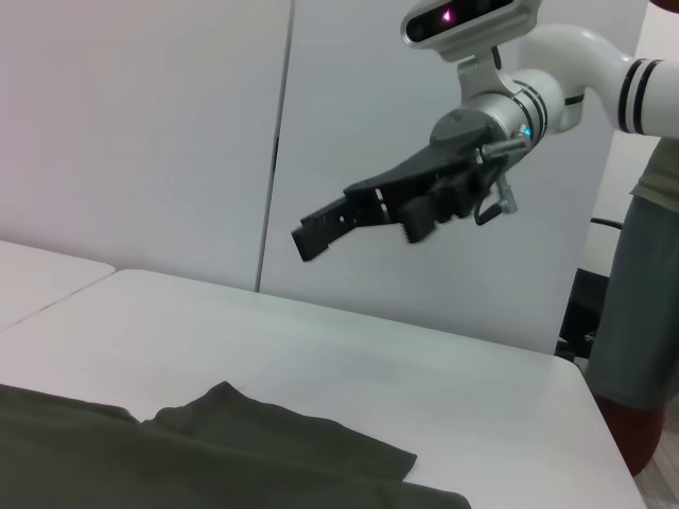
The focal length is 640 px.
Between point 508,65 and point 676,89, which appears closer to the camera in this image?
point 676,89

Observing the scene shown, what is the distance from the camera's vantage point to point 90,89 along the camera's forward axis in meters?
0.822

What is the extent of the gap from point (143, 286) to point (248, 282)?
0.133m

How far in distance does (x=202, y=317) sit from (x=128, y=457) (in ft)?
0.945

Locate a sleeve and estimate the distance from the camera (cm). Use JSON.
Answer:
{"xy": [266, 446], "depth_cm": 49.7}

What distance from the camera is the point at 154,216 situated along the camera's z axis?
2.798 feet

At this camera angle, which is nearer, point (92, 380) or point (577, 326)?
point (92, 380)

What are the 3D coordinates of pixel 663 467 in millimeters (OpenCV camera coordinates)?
(945, 596, 1861)

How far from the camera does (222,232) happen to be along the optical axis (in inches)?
33.25

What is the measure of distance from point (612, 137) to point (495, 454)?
0.418 m

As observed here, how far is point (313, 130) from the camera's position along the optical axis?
2.608ft

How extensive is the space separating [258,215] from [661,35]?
5.295 feet

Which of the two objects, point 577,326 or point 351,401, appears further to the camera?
point 577,326

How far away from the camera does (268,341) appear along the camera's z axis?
69.8cm

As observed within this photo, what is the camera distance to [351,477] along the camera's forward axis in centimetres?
46.6

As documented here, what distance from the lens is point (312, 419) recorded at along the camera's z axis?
1.791 ft

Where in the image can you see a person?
(646, 277)

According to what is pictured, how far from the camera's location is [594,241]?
232.1cm

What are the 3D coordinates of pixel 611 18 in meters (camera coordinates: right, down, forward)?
(0.310, -0.268, 0.726)
